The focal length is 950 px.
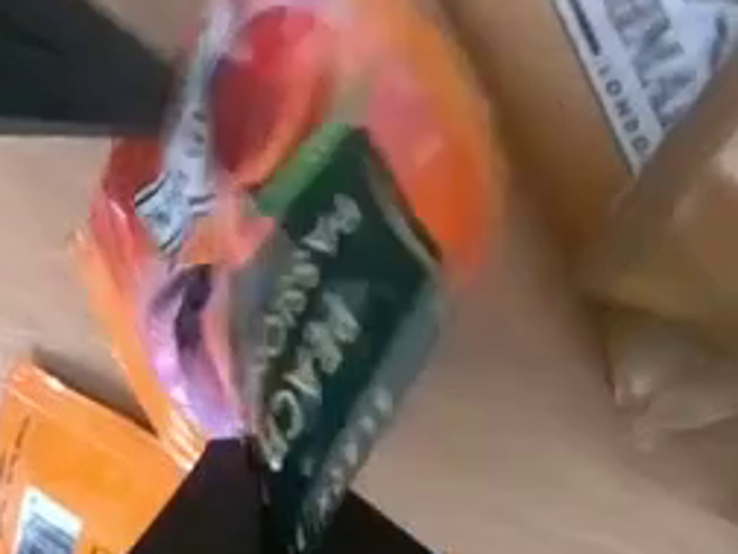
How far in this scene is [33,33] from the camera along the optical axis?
12.1cm

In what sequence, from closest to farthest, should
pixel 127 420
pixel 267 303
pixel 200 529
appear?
1. pixel 200 529
2. pixel 267 303
3. pixel 127 420

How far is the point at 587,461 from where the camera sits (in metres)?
0.113

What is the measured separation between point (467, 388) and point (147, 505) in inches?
2.04

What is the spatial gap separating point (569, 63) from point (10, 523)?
110 mm

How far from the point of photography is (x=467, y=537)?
120mm

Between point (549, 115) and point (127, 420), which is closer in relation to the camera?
point (549, 115)

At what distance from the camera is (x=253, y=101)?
0.107m

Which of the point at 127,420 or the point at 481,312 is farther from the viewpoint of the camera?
the point at 127,420

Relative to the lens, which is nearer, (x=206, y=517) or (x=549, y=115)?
(x=206, y=517)

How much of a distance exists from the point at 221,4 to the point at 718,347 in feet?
0.219

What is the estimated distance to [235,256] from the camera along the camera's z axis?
10.5 cm

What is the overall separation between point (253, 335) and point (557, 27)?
4.4cm

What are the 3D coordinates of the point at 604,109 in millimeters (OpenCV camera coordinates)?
(23, -16, 102)

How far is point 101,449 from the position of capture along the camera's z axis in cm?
13.9

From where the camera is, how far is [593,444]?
0.112 meters

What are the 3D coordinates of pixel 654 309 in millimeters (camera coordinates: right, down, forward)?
(28, 3, 102)

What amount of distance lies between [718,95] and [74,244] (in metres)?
0.088

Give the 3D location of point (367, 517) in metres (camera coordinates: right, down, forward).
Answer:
(0.000, 0.021, 0.083)

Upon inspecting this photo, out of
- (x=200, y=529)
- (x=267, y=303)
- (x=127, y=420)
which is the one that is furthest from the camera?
(x=127, y=420)

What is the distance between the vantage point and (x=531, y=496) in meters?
0.116

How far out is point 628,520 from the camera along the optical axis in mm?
112

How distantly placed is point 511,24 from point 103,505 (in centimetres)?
8.9
